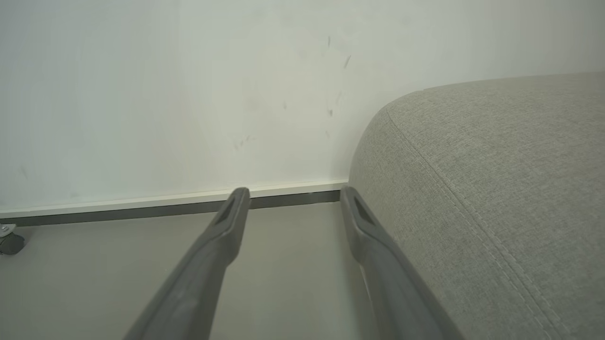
pixel (418, 252) observed depth:
0.187 m
which nearer pixel (125, 296) vs pixel (459, 152):
pixel (459, 152)
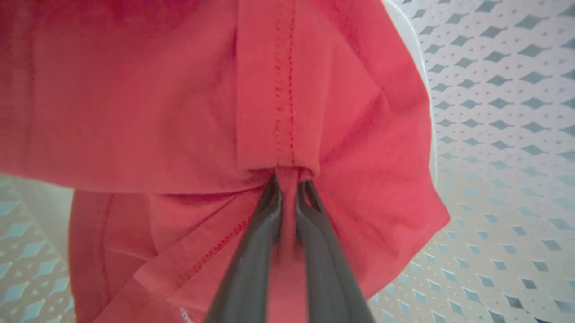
pixel (67, 291) observed depth:
0.111 m
which nearer pixel (467, 189) vs pixel (483, 74):
pixel (483, 74)
